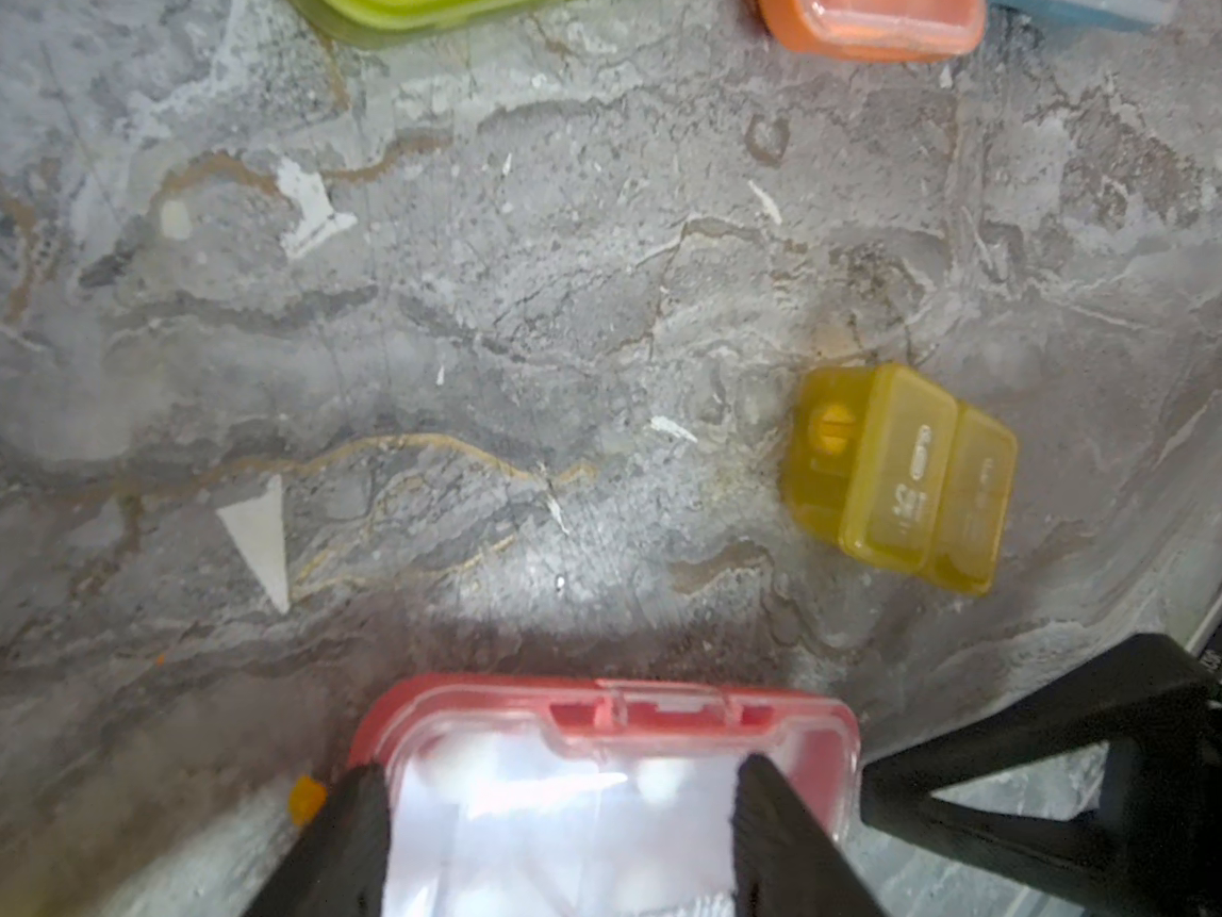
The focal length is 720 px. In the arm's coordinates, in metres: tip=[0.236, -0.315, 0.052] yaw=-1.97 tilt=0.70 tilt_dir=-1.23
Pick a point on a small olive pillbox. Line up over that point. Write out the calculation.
Small olive pillbox: at (900, 478)
Where the gripper would land: (474, 710)
Error right in the image ≈ 0.095 m
Error up in the image ≈ 0.029 m
Image right, in the arm's axes = (cos(yaw), sin(yaw)) = (cos(-1.97), sin(-1.97)) = (-0.389, -0.921)
Image up, in the arm's axes = (-sin(yaw), cos(yaw)) = (0.921, -0.389)
Move = error right * image right + error up * image up = 0.095 * (-0.389, -0.921) + 0.029 * (0.921, -0.389) = (-0.010, -0.099) m
New position = tip + move = (0.236, -0.315) + (-0.010, -0.099) = (0.226, -0.414) m
Distance to move = sqrt((-0.010)^2 + (-0.099)^2) = 0.100 m
Lined up to begin with (within 0.02 m)? 0.100 >= 0.02, so no
